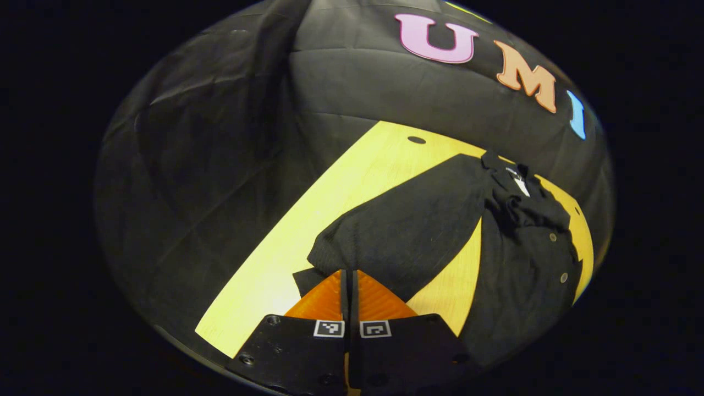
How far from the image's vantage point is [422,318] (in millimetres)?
60

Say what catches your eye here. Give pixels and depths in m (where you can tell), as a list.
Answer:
- black garment (527, 258)
- pale wooden bench (352, 181): 0.253 m

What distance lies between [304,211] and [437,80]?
2.044 ft

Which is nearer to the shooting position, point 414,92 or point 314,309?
point 314,309

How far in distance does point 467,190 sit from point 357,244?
0.705ft

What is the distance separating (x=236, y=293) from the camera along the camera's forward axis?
0.110 metres

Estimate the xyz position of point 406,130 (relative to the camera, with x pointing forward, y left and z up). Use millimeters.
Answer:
(497, -174, 250)

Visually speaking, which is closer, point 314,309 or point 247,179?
point 314,309

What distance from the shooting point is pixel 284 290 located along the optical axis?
0.123m

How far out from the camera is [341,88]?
20.87 inches

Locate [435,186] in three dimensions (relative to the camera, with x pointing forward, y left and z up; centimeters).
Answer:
(24.9, -13.1, 2.4)

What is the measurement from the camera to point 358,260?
0.491ft

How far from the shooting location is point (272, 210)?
608 mm

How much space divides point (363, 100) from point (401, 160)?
39.5 cm

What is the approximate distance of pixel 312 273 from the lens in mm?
138

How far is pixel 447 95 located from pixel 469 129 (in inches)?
6.27

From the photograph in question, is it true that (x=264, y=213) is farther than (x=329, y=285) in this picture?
Yes

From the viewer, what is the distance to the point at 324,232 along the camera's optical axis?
17.3 cm
